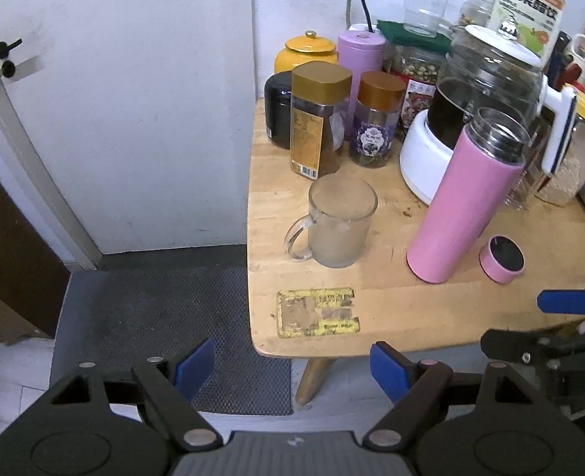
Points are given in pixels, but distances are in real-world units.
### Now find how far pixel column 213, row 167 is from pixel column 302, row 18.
0.458m

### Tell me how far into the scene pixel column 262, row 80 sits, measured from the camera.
Depth: 0.591m.

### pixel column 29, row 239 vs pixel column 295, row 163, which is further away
Pixel column 29, row 239 sits farther back.

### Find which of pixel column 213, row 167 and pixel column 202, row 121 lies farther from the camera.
It's pixel column 213, row 167.

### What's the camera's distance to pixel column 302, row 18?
Approximately 0.482m.

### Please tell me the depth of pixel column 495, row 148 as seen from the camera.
I'd estimate 0.201m.

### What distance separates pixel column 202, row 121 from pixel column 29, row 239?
0.730m or so.

